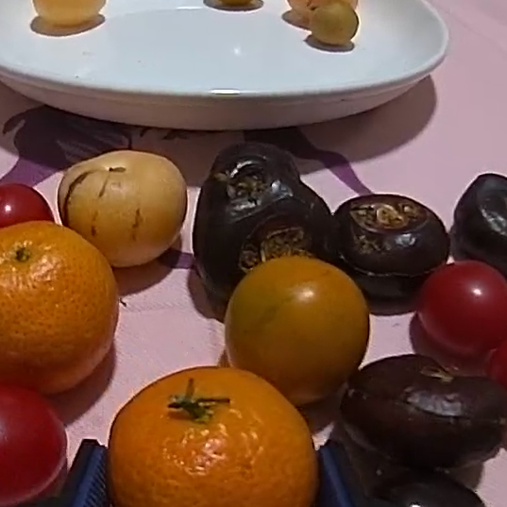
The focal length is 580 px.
the pale fruit seen at (126, 200) width across (meters): 0.039
the pale fruit seen at (126, 200) camera distance (meters): 0.165
the red tomato seen at (0, 443) camera range (meters): 0.121
the white oval plate seen at (168, 59) camera distance (meters): 0.278
